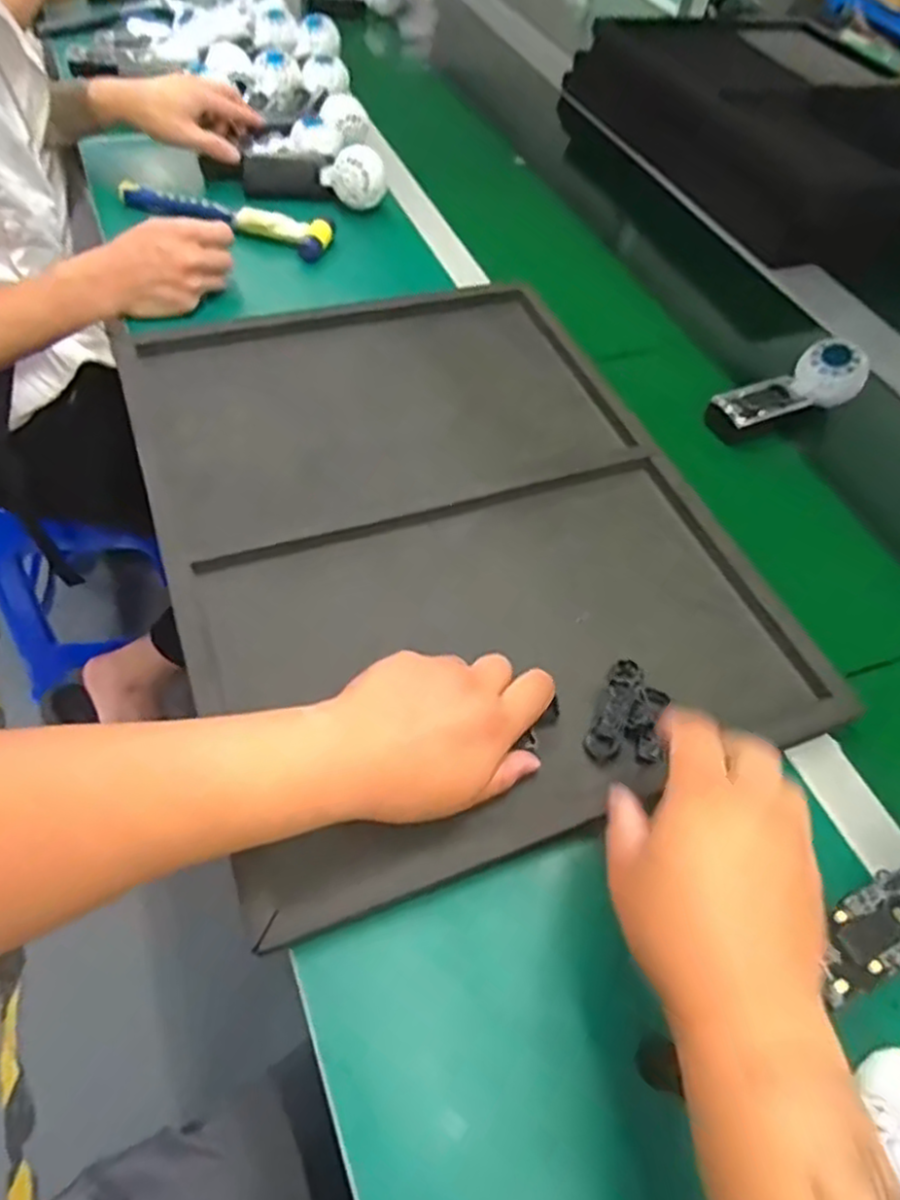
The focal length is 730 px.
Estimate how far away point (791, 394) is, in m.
0.678
